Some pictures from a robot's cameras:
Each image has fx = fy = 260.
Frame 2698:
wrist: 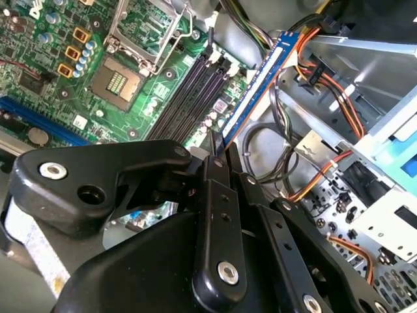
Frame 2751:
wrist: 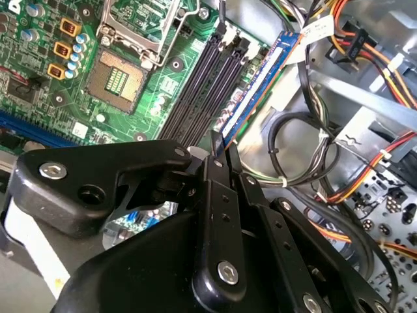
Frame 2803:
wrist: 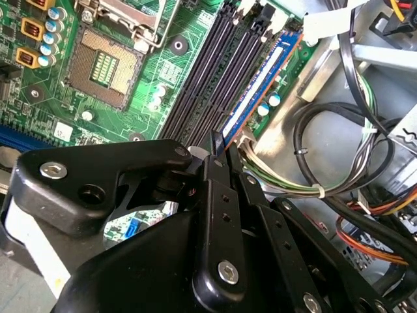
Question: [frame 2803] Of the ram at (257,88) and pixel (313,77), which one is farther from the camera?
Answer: It's pixel (313,77).

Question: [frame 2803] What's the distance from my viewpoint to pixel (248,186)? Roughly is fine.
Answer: 12 cm.

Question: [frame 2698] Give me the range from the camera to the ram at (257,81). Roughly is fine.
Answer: 15 cm.

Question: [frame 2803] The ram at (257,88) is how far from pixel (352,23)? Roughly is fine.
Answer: It's about 6 cm.

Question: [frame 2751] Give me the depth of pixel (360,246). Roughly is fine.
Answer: Close to 19 cm.

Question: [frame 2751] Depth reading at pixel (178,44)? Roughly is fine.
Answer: Its depth is about 20 cm.

